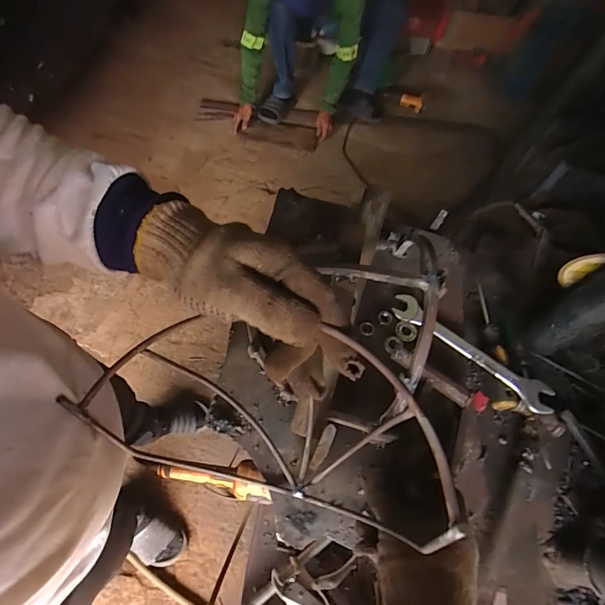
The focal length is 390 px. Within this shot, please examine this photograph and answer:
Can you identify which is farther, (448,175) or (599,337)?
(448,175)

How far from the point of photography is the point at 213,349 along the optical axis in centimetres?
130.7

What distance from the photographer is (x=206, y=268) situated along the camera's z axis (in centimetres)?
24.3

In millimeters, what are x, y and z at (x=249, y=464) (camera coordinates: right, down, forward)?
(-89, 270, 645)

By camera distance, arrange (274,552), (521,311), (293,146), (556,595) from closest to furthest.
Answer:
(556,595) → (521,311) → (274,552) → (293,146)

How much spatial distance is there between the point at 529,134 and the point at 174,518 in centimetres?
189.2

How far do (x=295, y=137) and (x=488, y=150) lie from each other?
34.30 inches

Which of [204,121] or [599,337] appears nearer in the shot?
[599,337]

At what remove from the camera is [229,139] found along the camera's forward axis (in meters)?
1.713

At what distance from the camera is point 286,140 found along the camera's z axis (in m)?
1.728

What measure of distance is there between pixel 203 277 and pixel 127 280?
126.4 cm

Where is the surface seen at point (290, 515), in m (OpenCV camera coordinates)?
(-0.011, 0.204, 0.371)

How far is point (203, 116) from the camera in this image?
178.5 centimetres

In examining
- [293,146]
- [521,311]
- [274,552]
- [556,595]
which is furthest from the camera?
[293,146]

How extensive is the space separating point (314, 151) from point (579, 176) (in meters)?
1.059

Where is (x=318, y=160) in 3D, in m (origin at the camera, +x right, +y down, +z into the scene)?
(0.071, -0.645, 1.761)

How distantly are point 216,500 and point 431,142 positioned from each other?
5.602 ft

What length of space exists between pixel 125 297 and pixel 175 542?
0.782 metres

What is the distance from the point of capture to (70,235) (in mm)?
263

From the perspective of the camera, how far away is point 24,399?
238 millimetres

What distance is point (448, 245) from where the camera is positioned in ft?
1.822

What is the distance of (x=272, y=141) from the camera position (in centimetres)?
173.4
